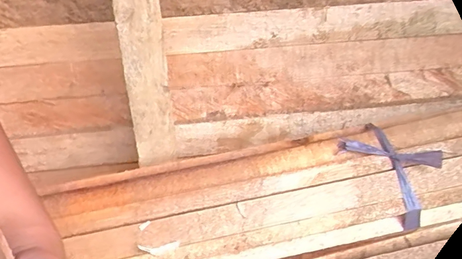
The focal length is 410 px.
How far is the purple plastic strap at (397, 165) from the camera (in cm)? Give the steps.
Edges: (340, 139), (418, 227)
True size ≈ 13.6 cm
Size in pixels = √((418 − 340)² + (227 − 139)²) = 118 px
Depth = focal length × true size / size in pixels = 410 × 13.6 / 118 = 47.3 cm
